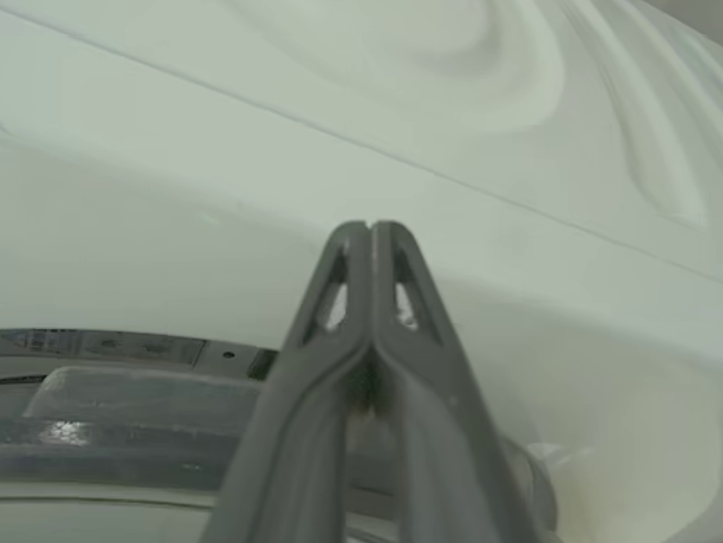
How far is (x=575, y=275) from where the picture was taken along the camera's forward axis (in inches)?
9.02

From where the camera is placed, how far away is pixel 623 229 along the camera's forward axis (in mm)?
266

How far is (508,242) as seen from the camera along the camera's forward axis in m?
0.22

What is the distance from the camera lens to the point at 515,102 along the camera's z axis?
27.6 centimetres

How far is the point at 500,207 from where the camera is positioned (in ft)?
0.74

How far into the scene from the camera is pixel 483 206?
0.22m

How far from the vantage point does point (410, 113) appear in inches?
8.97

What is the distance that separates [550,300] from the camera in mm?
216

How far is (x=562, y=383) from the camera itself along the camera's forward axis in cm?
24.6
